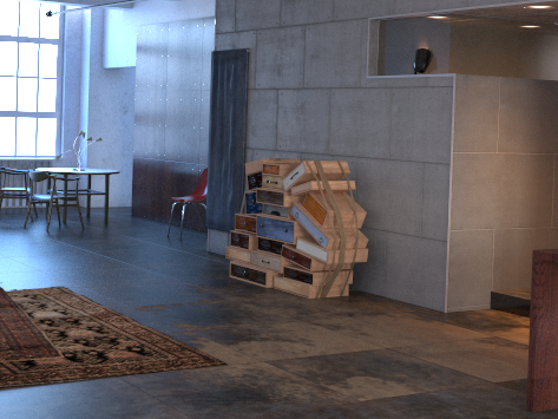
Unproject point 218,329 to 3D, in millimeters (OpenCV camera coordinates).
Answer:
(-480, 953, 8370)

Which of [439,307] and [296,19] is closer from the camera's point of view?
[439,307]

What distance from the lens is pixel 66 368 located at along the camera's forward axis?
685cm

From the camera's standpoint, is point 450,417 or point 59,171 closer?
point 450,417

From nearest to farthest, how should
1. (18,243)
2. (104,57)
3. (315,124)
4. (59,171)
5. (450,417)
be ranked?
(450,417) → (315,124) → (18,243) → (59,171) → (104,57)

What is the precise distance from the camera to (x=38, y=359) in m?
7.05

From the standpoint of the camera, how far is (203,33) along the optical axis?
15257mm

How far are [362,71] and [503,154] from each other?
65.4 inches

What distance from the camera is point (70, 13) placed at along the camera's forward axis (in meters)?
18.4

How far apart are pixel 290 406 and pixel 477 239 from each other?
3.95 metres

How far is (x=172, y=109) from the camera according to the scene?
52.8ft

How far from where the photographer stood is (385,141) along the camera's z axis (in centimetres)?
1019

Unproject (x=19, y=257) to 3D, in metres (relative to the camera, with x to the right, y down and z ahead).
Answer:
(-2.98, 0.55, 11.93)

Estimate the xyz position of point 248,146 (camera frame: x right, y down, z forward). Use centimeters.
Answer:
(-36, -74, 1232)

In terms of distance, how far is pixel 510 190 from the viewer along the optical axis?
985 centimetres

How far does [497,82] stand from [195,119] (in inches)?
264

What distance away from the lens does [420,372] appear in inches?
285

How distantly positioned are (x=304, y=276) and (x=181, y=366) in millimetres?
3166

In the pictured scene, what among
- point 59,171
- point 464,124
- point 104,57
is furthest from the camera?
point 104,57

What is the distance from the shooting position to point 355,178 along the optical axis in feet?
34.8

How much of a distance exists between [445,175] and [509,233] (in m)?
0.92

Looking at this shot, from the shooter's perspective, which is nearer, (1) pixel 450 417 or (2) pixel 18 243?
(1) pixel 450 417

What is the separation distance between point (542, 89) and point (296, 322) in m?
3.35
